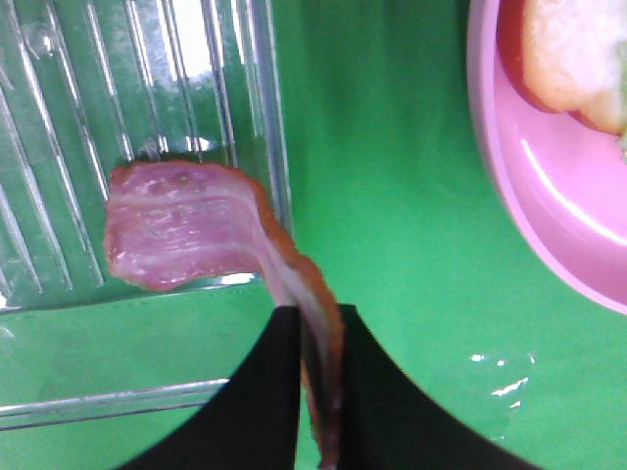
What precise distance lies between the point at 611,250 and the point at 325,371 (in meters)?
0.136

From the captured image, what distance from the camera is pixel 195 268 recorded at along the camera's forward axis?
0.581 feet

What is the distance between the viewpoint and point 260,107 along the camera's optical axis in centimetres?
15.8

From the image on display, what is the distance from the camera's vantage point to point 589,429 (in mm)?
249

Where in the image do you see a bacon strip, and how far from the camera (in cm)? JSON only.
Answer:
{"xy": [186, 230], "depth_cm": 16.9}

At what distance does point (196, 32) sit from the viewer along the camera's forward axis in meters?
0.146

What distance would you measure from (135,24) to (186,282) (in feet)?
0.291

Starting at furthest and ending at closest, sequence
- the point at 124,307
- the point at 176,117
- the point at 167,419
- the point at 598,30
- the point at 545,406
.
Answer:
1. the point at 545,406
2. the point at 167,419
3. the point at 124,307
4. the point at 176,117
5. the point at 598,30

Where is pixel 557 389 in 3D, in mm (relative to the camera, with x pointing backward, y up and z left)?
(-233, -84, -118)

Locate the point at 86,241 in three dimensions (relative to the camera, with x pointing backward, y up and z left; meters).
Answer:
(-0.173, -0.010, 0.080)

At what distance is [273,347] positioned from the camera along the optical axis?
9.5cm

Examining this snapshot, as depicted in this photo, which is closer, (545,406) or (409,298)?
(409,298)

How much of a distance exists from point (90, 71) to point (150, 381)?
12.7 centimetres

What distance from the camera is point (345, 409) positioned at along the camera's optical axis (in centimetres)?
9.8

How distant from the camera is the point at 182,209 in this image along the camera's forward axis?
0.543 feet

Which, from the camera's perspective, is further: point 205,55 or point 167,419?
point 167,419

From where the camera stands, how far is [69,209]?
0.167 m

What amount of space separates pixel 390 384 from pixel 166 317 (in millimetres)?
131
